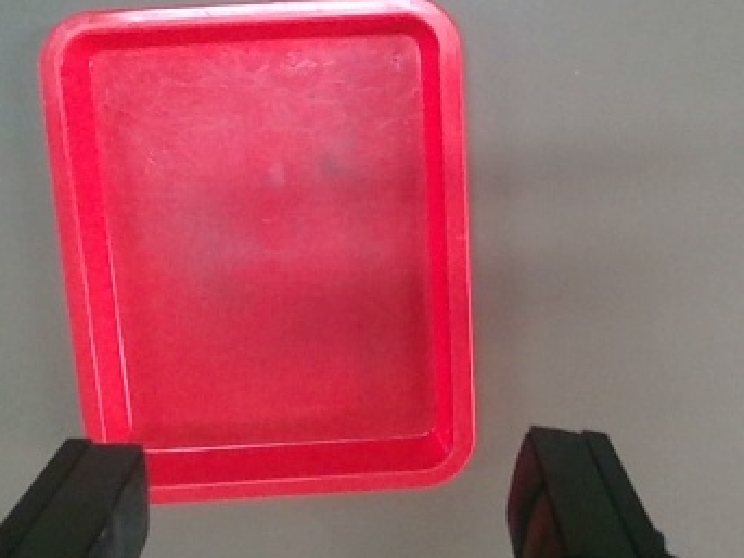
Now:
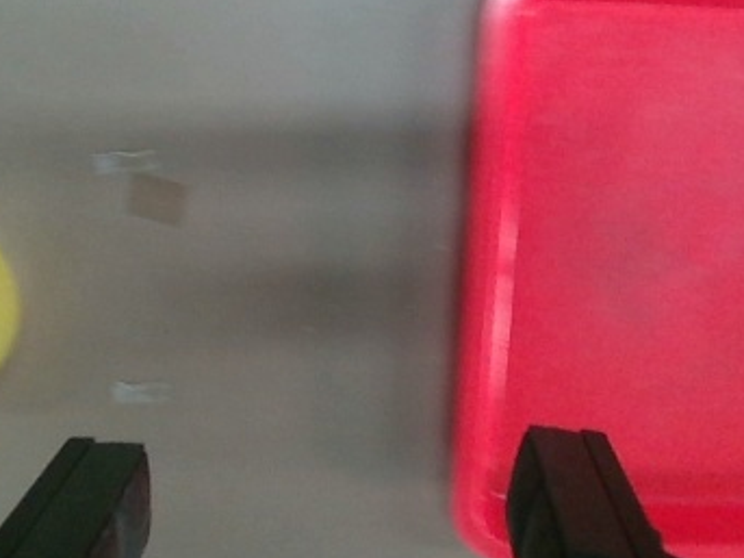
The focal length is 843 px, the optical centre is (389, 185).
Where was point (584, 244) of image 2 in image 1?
[172, 238]
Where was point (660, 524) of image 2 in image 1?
[274, 462]
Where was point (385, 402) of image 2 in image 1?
[39, 379]
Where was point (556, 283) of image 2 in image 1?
[156, 271]
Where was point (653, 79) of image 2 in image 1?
[202, 102]
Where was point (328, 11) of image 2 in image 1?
out of view
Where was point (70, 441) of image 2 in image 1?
on the gripper
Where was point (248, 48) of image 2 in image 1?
out of view
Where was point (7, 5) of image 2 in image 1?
out of view
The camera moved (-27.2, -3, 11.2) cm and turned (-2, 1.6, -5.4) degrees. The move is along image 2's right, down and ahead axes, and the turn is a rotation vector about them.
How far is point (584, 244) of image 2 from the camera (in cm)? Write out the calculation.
In image 1: (172, 238)
Lens distortion: small
Without the rotation = (172, 238) rotated by (2, -1.6, 5.4) degrees = (144, 187)
Shift in x = 144 − 584 = -440 px
Pixels from centre = 144 − 389 = -245 px
Depth = (focal length × move right − pixels from centre × move ahead) / shift = (843 × (-27.2) − (-245) × 11.2) / (-440) = (-22929.6 − (-2744)) / (-440) = -20185.6 / (-440) = 45.9 cm
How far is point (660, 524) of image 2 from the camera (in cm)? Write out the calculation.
In image 1: (274, 462)
Lens distortion: small
Without the rotation = (274, 462) rotated by (2, -1.6, 5.4) degrees = (227, 418)
Shift in x = 227 − 660 = -433 px
Pixels from centre = 227 − 389 = -162 px
Depth = (focal length × move right − pixels from centre × move ahead) / shift = (843 × (-27.2) − (-162) × 11.2) / (-433) = (-22929.6 − (-1814.4)) / (-433) = -21115.2 / (-433) = 48.8 cm
